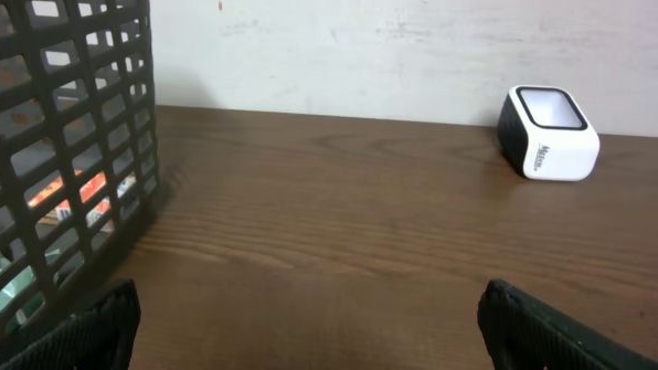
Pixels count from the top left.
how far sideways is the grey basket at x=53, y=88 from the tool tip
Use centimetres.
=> 15.0cm left.
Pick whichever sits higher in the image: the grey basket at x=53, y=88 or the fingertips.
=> The grey basket at x=53, y=88.
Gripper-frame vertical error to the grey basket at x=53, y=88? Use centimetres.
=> 2.4cm up.
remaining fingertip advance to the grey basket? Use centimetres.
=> 13.9cm.
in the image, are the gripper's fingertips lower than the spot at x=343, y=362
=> No.
